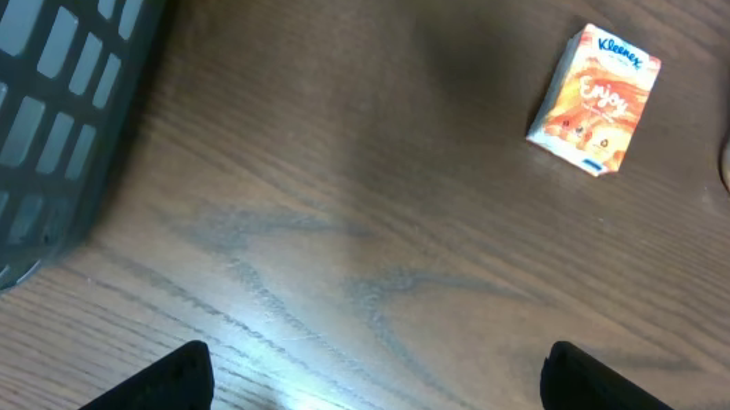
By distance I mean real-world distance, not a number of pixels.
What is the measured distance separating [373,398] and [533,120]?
19.4cm

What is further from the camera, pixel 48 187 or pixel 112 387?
pixel 112 387

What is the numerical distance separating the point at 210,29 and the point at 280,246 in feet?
0.454

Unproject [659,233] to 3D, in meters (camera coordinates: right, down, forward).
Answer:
(0.184, 0.018, 0.273)

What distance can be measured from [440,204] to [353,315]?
8.4cm

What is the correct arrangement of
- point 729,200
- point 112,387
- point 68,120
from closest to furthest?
point 68,120 → point 112,387 → point 729,200

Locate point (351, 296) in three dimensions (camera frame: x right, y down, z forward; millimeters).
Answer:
(-8, 54, 262)

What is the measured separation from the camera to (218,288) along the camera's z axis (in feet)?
0.851

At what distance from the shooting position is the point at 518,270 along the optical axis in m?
0.268

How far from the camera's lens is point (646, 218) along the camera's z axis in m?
0.274

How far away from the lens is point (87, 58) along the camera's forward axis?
0.193 m

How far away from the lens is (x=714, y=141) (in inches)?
11.04

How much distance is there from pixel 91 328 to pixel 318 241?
0.137 meters

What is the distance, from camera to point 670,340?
0.877 feet

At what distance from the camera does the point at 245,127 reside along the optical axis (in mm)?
268

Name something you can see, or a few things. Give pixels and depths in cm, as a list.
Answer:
- orange Kleenex pack (597, 101): 24.7 cm

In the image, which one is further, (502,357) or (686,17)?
(686,17)

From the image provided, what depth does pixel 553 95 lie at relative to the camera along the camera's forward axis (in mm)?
258
